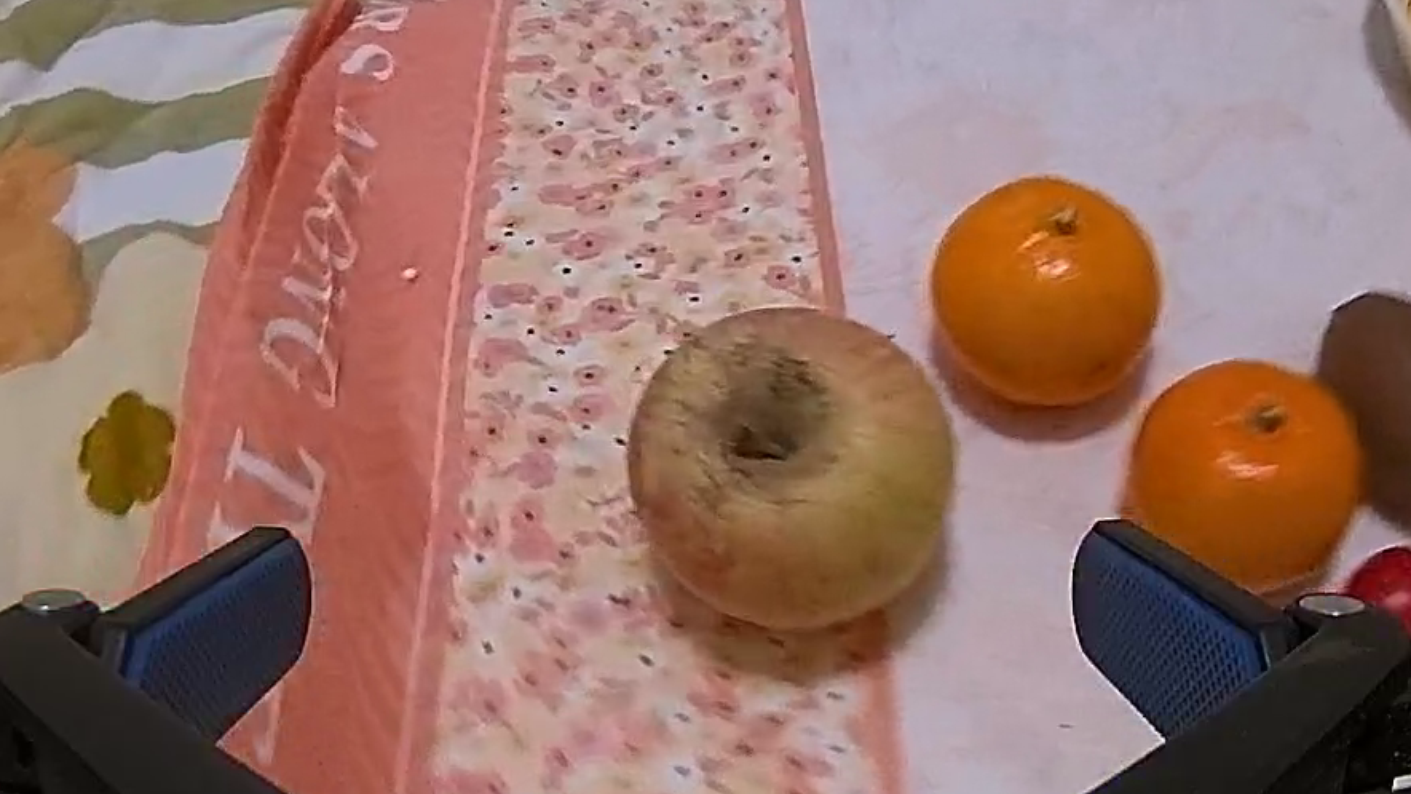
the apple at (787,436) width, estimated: 0.070 m
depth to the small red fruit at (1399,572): 0.238 m
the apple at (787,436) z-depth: 0.246 m
